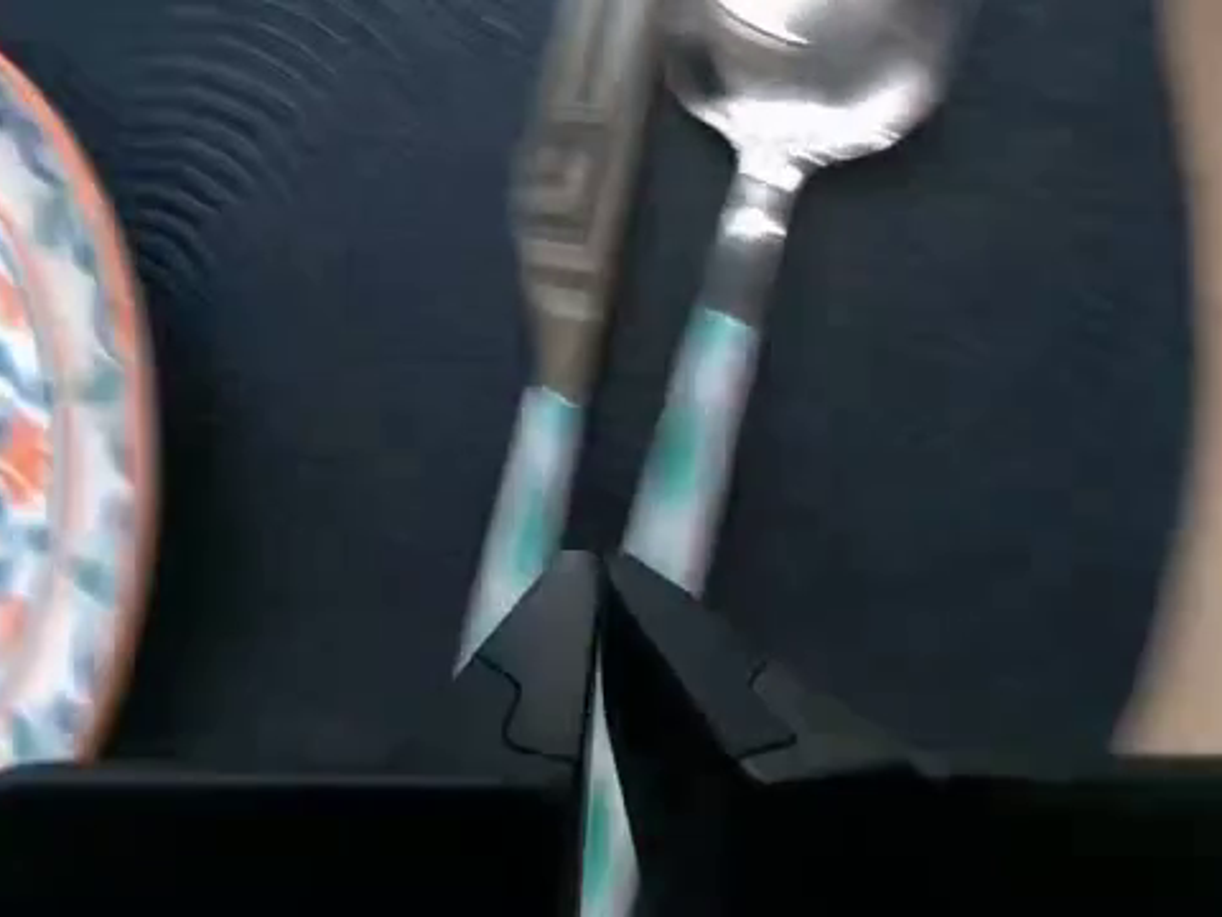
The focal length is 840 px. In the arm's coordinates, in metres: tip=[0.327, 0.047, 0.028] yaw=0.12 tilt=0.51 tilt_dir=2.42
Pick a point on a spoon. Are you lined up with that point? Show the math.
Spoon: at (810, 77)
Spot straight below the gripper: (668, 571)
Gap right in the image ≈ 0.024 m
Gap up in the image ≈ 0.082 m
Image right, in the arm's axes = (cos(yaw), sin(yaw)) = (cos(0.12), sin(0.12)) = (0.993, 0.120)
Image up, in the arm's axes = (-sin(yaw), cos(yaw)) = (-0.120, 0.993)
Move = gap right * image right + gap up * image up = 0.024 * (0.993, 0.120) + 0.082 * (-0.120, 0.993) = (0.014, 0.084) m
Goal = tip + move = (0.327, 0.047) + (0.014, 0.084) = (0.341, 0.131) m
Distance to move = sqrt(0.014^2 + 0.084^2) = 0.085 m
Lined up (within 0.02 m)? 0.085 >= 0.02, so no
